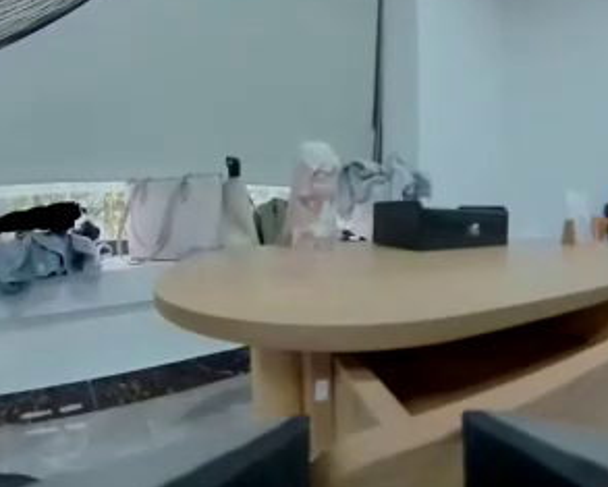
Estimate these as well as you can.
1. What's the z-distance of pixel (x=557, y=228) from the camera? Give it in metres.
Approximately 1.524 metres.
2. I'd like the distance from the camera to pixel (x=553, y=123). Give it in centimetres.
Approximately 150.0 centimetres.
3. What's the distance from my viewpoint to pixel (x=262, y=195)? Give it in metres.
Approximately 1.211 metres.
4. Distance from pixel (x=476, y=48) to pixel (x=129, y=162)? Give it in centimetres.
Approximately 180.8 centimetres.
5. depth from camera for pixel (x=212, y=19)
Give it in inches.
Approximately 40.6 inches.
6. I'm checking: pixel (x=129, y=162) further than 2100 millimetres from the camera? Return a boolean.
False
